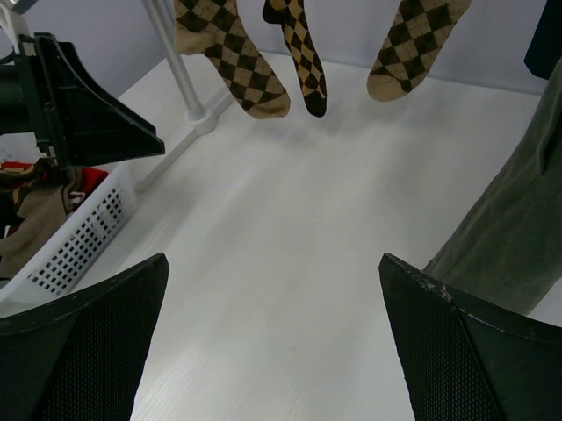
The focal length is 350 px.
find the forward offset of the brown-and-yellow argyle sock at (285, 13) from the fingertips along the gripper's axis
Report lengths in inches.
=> About 16.2 inches.
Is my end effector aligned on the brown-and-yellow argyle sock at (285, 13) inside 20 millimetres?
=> No.
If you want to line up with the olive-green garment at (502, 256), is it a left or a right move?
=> Going by the photo, right.
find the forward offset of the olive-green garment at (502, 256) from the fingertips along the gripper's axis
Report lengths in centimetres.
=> 3.7 centimetres.
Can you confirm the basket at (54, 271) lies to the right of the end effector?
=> No.
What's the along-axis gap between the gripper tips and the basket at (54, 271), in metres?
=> Roughly 0.141 metres ahead of the tips.
